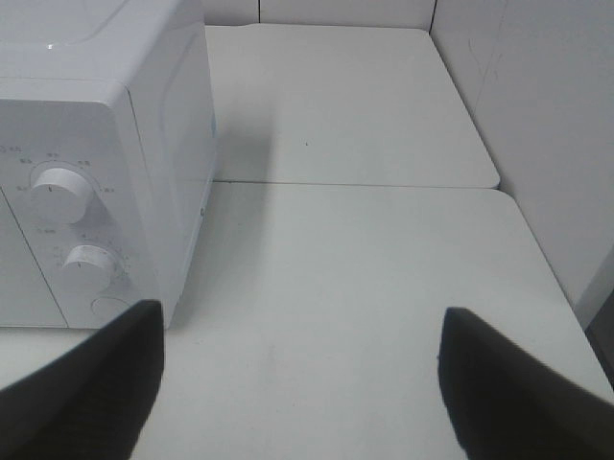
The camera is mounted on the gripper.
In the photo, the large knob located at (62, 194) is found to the left of the gripper.
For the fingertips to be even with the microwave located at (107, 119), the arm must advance 19.8 centimeters.
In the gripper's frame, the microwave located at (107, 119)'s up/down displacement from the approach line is 2.0 centimeters up.
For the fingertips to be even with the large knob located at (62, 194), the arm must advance 20.0 centimeters.
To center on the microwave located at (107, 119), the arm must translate left.
